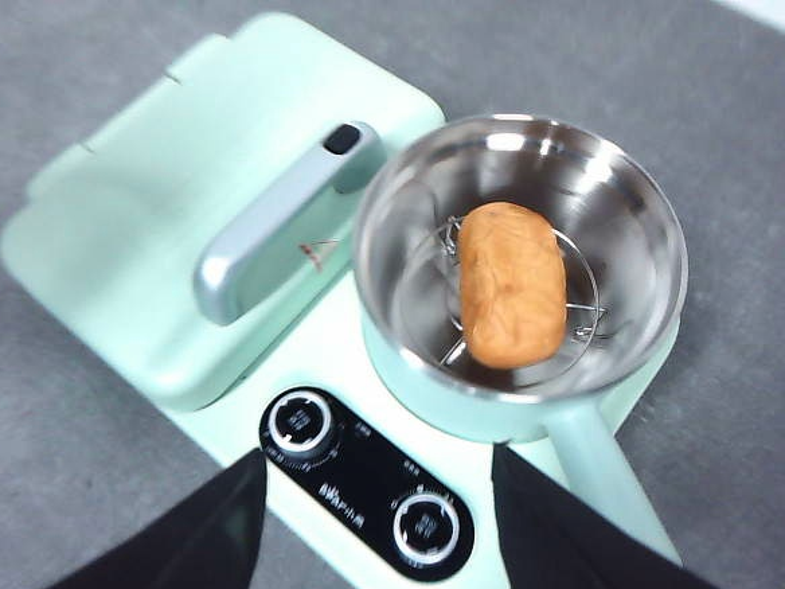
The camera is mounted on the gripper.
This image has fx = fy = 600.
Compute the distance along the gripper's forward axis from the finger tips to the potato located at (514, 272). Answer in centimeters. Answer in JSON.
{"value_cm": 17.1}
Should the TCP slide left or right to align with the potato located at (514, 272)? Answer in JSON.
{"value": "right"}
